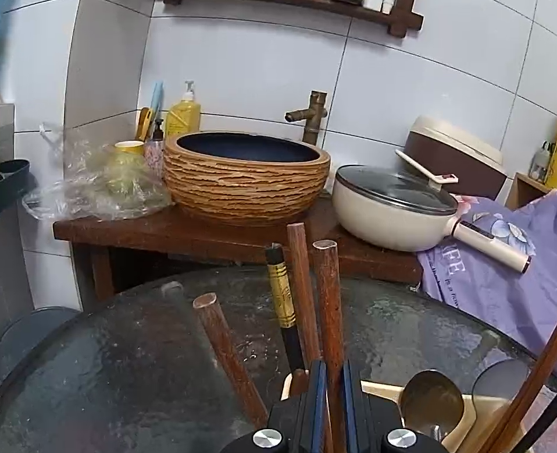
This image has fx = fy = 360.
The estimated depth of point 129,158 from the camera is 78 cm.
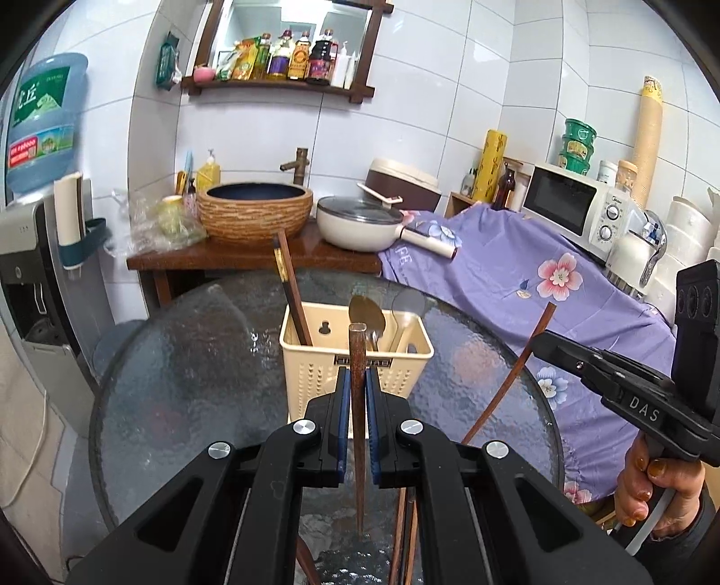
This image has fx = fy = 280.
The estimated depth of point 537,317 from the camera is 69 cm.
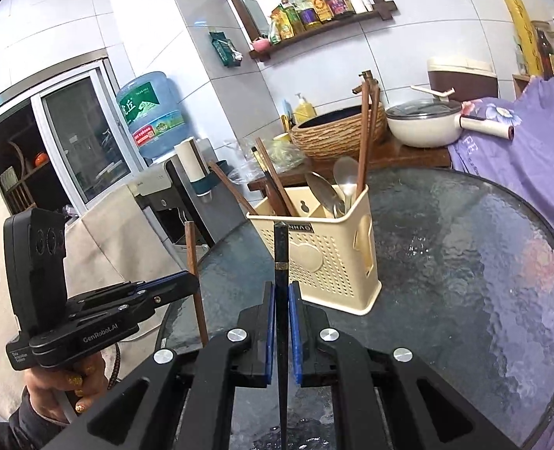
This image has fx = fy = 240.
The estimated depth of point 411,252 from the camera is 34 cm.
